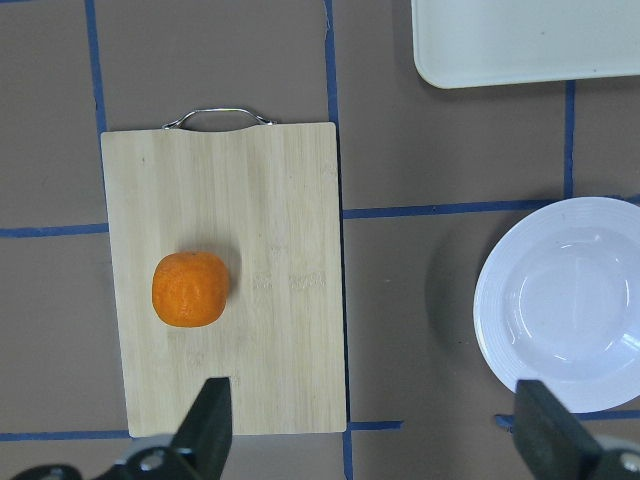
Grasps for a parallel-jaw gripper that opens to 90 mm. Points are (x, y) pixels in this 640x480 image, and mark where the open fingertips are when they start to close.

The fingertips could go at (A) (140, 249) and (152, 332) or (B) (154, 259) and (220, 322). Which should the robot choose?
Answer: B

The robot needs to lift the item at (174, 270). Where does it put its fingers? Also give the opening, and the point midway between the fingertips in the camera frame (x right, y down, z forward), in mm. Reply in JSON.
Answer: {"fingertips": [[147, 286], [236, 288]], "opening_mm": 89, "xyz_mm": [-130, 45, 462]}

